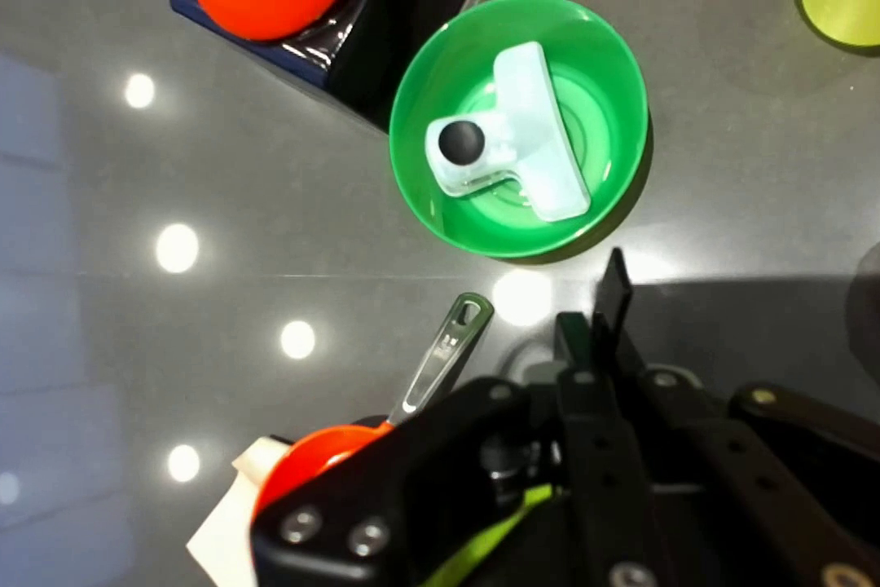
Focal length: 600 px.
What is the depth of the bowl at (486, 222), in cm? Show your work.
Actual size ~ 12.4 cm
Edges: (389, 129), (647, 129)
Apparent size = 647 - 389 = 258 px
Distance = focal length * actual size / apparent size = 600 * 12.4 / 258 = 28.8 cm
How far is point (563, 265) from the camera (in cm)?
31.3
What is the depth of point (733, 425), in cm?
10.4
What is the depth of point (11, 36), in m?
0.452
